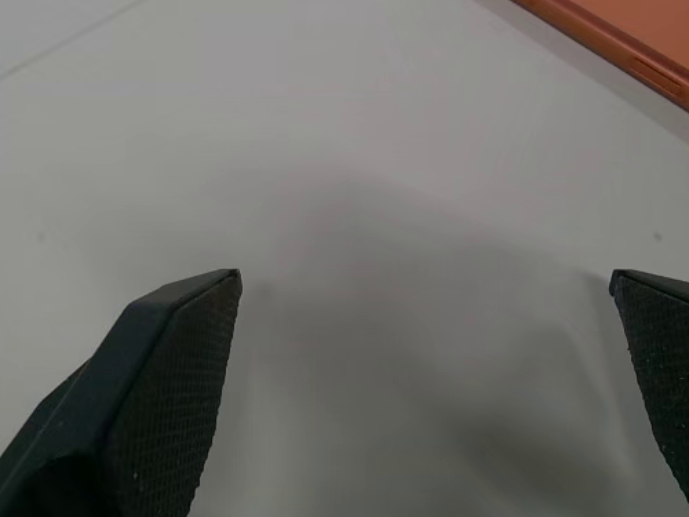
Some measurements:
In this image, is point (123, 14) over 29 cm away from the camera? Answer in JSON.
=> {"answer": false}
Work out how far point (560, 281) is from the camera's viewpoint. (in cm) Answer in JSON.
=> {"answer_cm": 11.1}
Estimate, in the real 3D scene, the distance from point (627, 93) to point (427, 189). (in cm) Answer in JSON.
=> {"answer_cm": 6.3}
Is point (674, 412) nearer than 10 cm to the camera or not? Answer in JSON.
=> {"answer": true}
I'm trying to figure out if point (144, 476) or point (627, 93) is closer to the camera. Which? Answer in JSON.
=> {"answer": "point (144, 476)"}
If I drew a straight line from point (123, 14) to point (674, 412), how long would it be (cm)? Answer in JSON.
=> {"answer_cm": 20.6}
